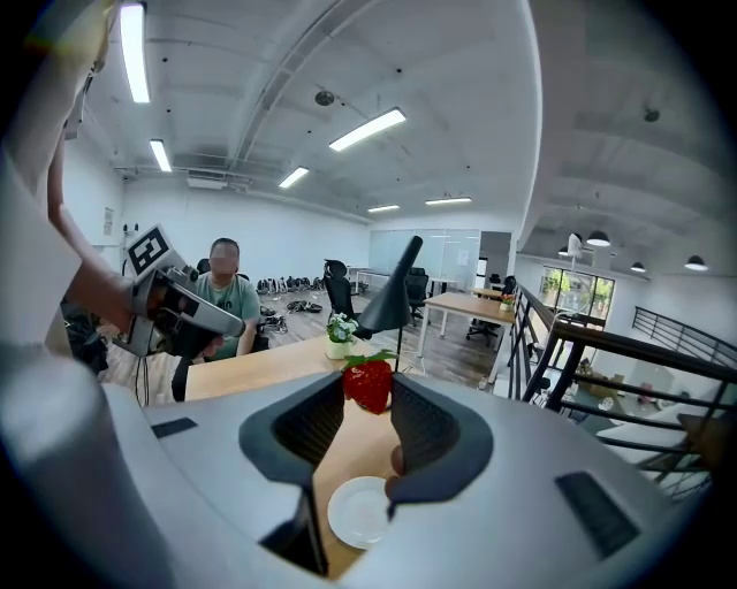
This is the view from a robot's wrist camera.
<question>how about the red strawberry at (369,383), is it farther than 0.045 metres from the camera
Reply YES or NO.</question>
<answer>YES</answer>
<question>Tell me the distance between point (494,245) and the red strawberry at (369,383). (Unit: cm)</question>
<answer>549.5</answer>
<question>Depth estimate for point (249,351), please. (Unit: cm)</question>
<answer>93.7</answer>
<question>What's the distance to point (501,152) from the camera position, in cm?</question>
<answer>237.5</answer>
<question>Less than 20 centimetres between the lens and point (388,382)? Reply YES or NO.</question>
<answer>YES</answer>
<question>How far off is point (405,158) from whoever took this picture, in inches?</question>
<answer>134.4</answer>
